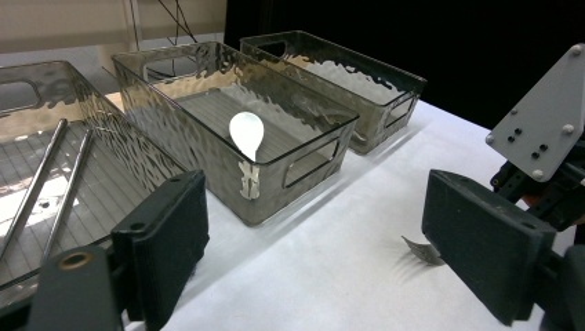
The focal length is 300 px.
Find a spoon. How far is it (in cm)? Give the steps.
Pixel: (246, 127)
Endpoints: (232, 136), (262, 136)
Span in the image = 262 - 232 = 30 px
Physical span ≈ 3.7 cm
Depth = focal length × physical span / span in the image = 300 × 3.7 / 30 = 37.0 cm
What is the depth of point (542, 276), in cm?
6.3
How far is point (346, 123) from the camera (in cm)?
30.5
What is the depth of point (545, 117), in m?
0.209
